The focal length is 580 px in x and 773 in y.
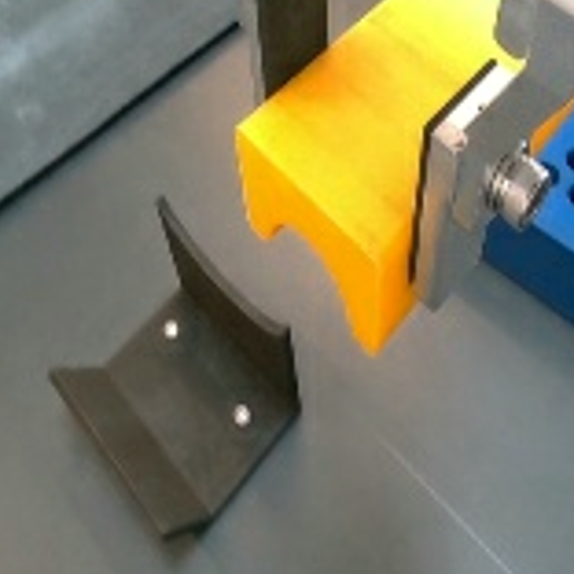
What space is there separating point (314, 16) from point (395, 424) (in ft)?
0.858

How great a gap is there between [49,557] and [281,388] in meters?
0.159

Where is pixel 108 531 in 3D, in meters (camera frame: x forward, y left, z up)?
(0.359, 0.109, -0.113)

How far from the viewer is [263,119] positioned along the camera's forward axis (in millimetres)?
143

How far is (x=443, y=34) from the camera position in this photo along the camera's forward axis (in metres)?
0.149

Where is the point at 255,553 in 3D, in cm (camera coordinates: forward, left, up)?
(34.2, 1.8, -11.9)

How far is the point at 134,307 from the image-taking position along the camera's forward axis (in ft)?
1.437

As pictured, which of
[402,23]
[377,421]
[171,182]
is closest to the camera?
[402,23]

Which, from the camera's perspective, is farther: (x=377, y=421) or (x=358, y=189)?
(x=377, y=421)

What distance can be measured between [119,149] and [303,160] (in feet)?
1.387

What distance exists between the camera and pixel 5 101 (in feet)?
1.638

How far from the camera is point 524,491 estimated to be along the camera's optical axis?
33.8 cm

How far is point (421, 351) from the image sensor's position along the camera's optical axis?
392 millimetres

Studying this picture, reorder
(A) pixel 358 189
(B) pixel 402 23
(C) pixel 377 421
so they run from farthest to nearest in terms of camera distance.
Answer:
(C) pixel 377 421 → (B) pixel 402 23 → (A) pixel 358 189

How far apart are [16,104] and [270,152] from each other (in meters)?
0.438

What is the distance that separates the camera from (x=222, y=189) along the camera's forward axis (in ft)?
1.597

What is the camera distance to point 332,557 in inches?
13.20

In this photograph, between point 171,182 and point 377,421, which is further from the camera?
point 171,182

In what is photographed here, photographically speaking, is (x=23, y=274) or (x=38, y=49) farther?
(x=38, y=49)

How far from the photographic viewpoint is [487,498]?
1.113 feet

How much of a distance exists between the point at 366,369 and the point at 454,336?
0.066 metres

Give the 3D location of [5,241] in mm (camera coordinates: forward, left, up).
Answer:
(484, 227, 28)

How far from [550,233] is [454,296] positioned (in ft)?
0.248
